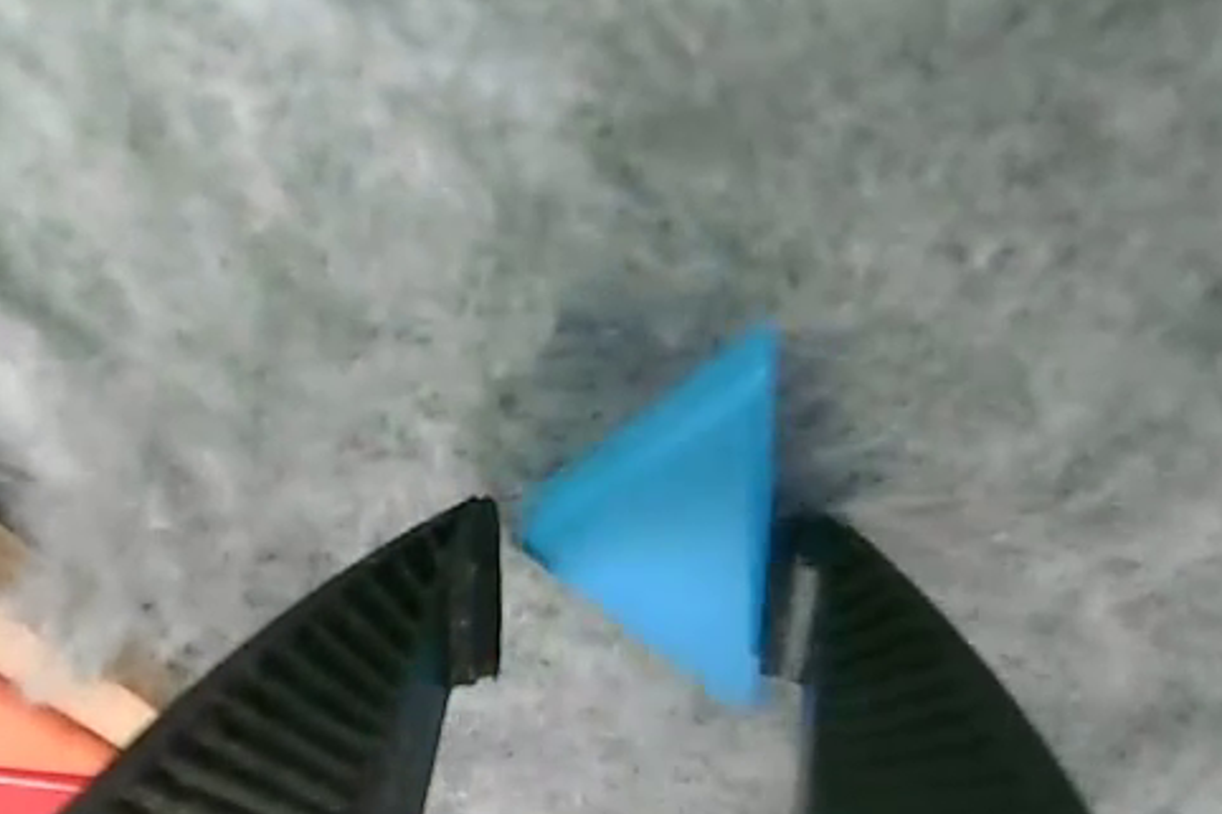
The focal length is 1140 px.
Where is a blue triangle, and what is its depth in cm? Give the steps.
Location: (655, 523)
Endpoints: (529, 500), (770, 516)
Size in the image = √((770 - 529)² + (516 - 500)²) = 242 px
True size ≈ 2.4 cm
Depth = focal length · true size / size in the image = 1140 · 2.4 / 242 = 11.3 cm
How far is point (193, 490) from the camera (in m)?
0.12
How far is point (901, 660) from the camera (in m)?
0.10
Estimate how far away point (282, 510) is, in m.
0.12
